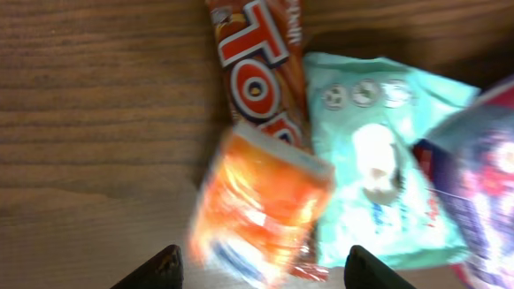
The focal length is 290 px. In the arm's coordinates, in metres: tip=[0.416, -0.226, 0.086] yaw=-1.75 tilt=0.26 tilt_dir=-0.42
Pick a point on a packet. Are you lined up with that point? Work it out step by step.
Packet: at (267, 186)
Where the gripper would land: (256, 226)
Gap right in the picture ~ 0.005 m
Gap up in the picture ~ 0.017 m
Picture right, in the arm's axes = (cos(yaw), sin(yaw)) = (cos(-1.75), sin(-1.75)) = (-0.178, -0.984)
Picture up, in the arm's axes = (-sin(yaw), cos(yaw)) = (0.984, -0.178)
Move = gap right * picture right + gap up * picture up = 0.005 * (-0.178, -0.984) + 0.017 * (0.984, -0.178) = (0.016, -0.008) m
Goal = tip + move = (0.416, -0.226) + (0.016, -0.008) = (0.432, -0.234) m
Distance to move = sqrt(0.016**2 + (-0.008)**2) = 0.018 m
Lined up (within 0.02 m)? 0.018 < 0.02, so yes
